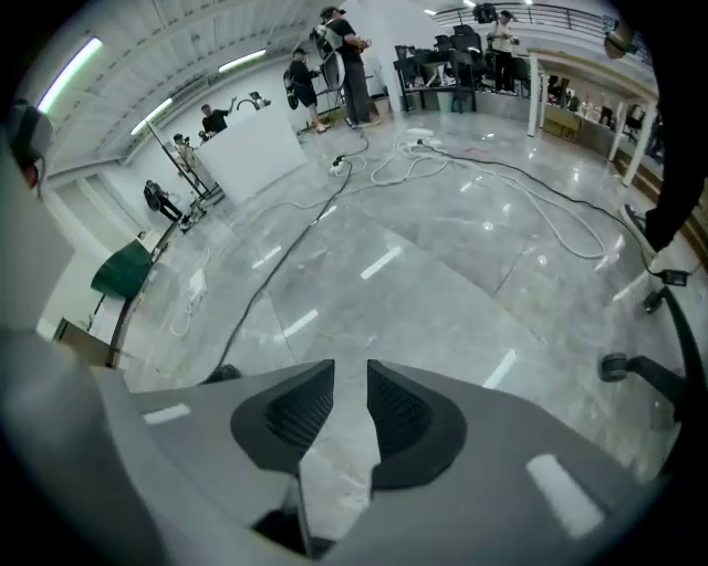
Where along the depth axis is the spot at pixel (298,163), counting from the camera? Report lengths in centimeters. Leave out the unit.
127.9

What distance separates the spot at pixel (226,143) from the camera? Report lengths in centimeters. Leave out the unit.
86.4

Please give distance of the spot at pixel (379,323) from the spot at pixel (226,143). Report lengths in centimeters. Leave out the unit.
158.2

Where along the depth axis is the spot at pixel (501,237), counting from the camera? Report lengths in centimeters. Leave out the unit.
36.5

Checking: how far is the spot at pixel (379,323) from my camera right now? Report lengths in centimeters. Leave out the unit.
33.7

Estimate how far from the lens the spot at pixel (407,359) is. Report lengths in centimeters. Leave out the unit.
28.1

